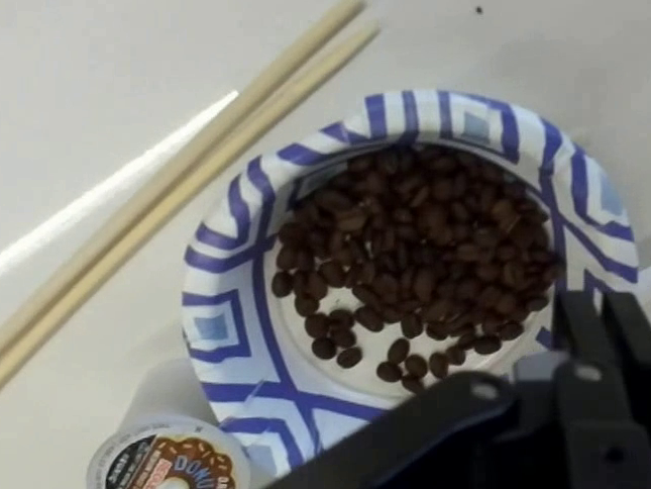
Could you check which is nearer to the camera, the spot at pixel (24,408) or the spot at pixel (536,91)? spot at pixel (536,91)
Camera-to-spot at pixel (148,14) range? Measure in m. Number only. 0.241
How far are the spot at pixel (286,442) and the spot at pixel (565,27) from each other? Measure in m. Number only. 0.170
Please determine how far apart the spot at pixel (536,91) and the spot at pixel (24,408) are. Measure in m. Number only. 0.219
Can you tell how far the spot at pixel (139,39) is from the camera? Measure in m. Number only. 0.244
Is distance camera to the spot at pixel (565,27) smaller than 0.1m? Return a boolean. false
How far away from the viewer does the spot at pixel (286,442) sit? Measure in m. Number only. 0.258
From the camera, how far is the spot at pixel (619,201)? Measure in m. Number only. 0.226
